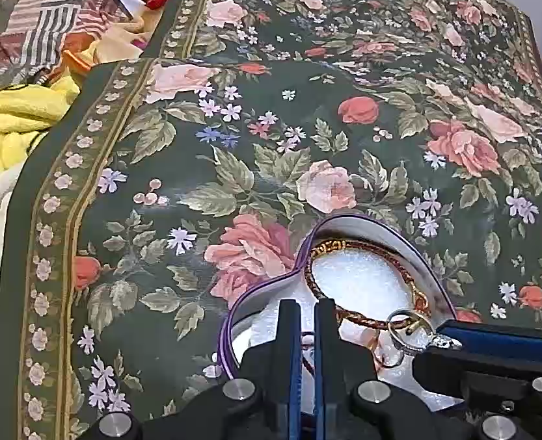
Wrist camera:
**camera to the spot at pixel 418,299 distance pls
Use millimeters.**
168 millimeters

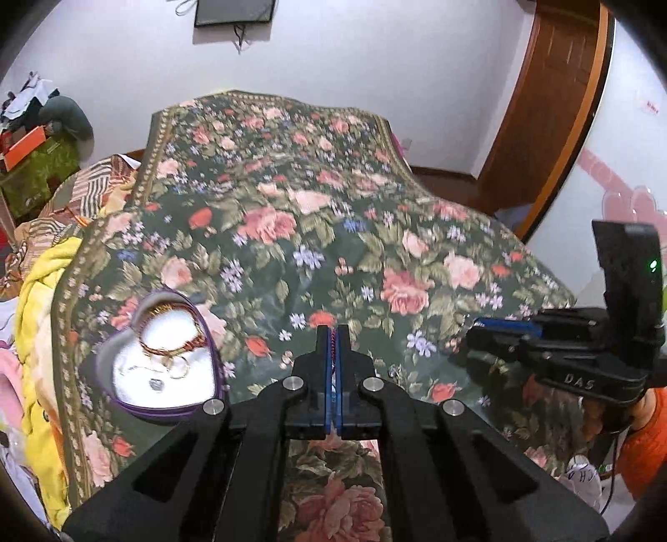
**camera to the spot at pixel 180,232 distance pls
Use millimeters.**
240 millimeters

